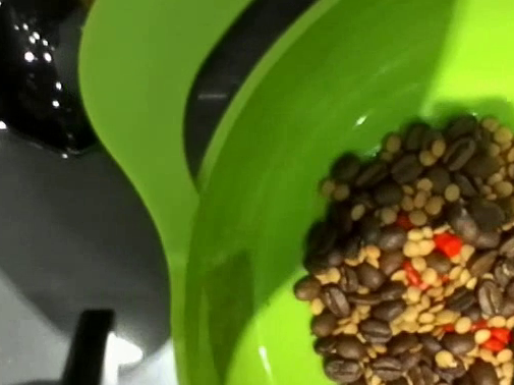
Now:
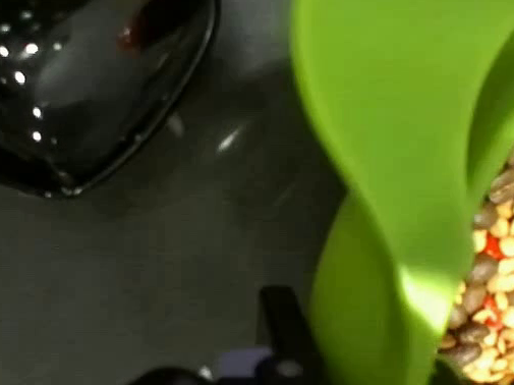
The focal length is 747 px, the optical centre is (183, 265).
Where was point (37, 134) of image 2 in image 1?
[56, 103]
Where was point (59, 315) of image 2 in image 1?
[67, 242]
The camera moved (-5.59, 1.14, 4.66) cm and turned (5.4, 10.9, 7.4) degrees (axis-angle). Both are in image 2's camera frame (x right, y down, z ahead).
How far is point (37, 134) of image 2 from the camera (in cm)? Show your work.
Same point in image 1: (56, 103)
Lens distortion: small
With the camera's turn undone = (56, 103) rotated by (-5.4, -10.9, -7.4) degrees = (-110, 196)
Parallax in x = -110 - 37 = -147 px
Pixels from centre = -110 - 183 = -293 px
Depth = (focal length · move right - pixels from centre · move ahead) / parallax = (747 · (-5.59) - (-293) · 4.66) / (-147) = (-4175.73 - (-1365.38)) / (-147) = -2810.35 / (-147) = 19.1 cm
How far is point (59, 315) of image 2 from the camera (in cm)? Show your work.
Same point in image 1: (67, 242)
Lens distortion: small
With the camera's turn undone = (67, 242) rotated by (-5.4, -10.9, -7.4) degrees = (-83, 339)
Parallax in x = -83 - 59 = -142 px
Pixels from centre = -83 - 183 = -266 px
Depth = (focal length · move right - pixels from centre · move ahead) / parallax = (747 · (-5.59) - (-266) · 4.66) / (-142) = (-4175.73 - (-1239.56)) / (-142) = -2936.17 / (-142) = 20.7 cm
